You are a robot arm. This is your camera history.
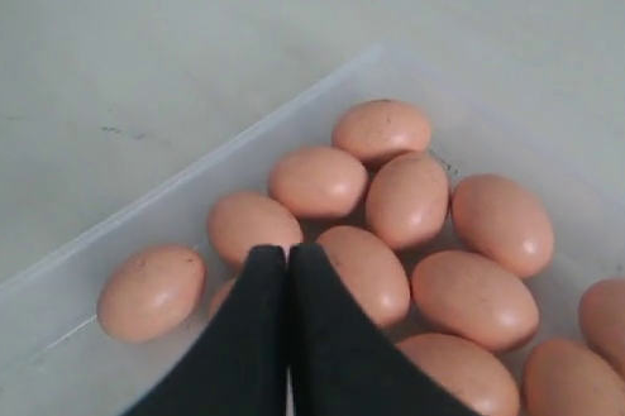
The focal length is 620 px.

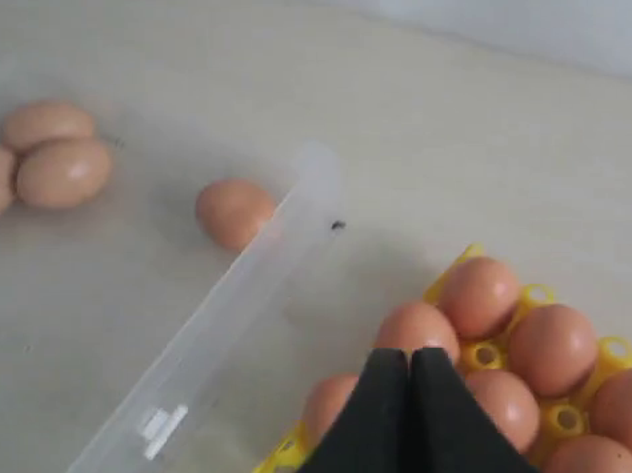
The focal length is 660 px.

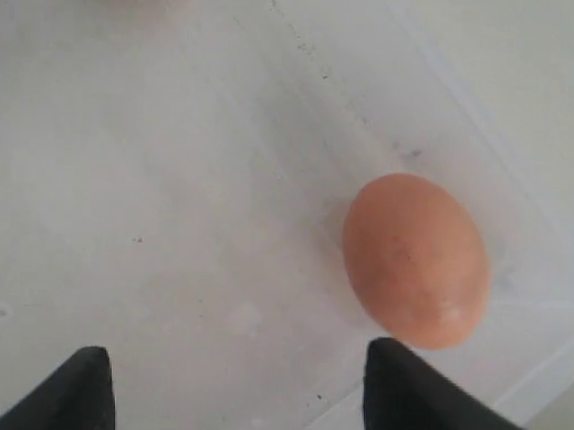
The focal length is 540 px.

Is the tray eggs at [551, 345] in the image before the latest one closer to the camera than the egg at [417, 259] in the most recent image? no
